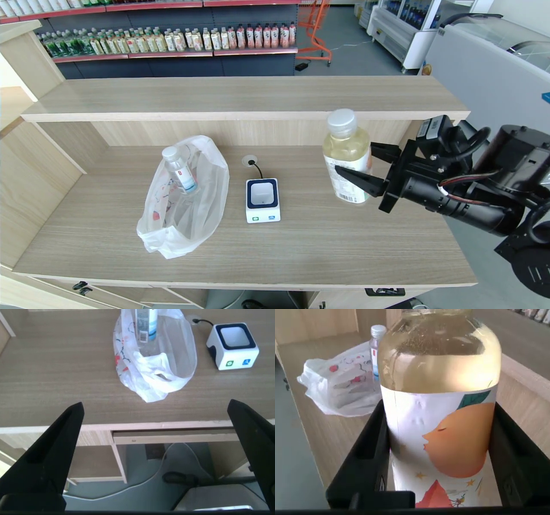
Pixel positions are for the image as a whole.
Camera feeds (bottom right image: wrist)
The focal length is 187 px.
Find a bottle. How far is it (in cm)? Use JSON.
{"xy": [439, 406], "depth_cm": 8.2}
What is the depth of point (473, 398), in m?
0.083
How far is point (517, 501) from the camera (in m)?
0.072
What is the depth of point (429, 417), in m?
0.084
